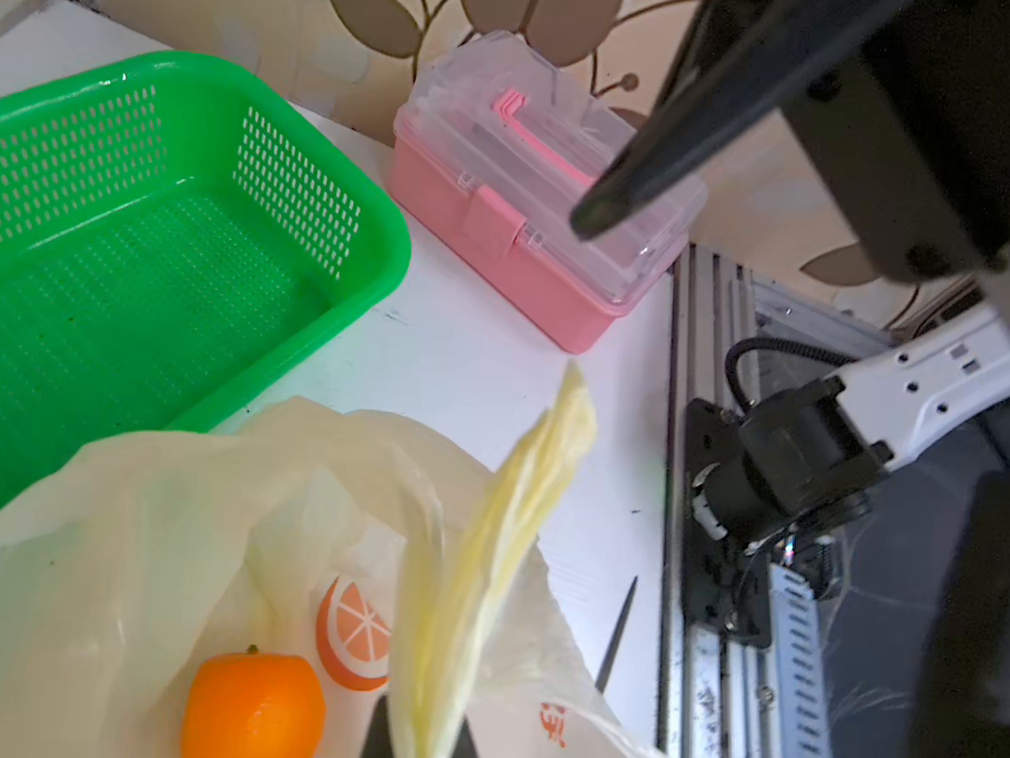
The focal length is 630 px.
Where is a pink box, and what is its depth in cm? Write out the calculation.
Pixel: (507, 138)
Opposite edges: (468, 261), (601, 104)
Size in pixels = √((601 - 468)² + (261 - 104)²) = 206 px
Real size ≈ 17.5 cm
Distance = focal length · real size / size in pixels = 630 · 17.5 / 206 = 53.5 cm
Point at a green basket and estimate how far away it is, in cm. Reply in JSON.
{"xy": [56, 271], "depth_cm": 47.6}
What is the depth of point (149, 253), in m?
0.51
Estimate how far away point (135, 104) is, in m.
0.49
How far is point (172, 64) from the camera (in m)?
0.49
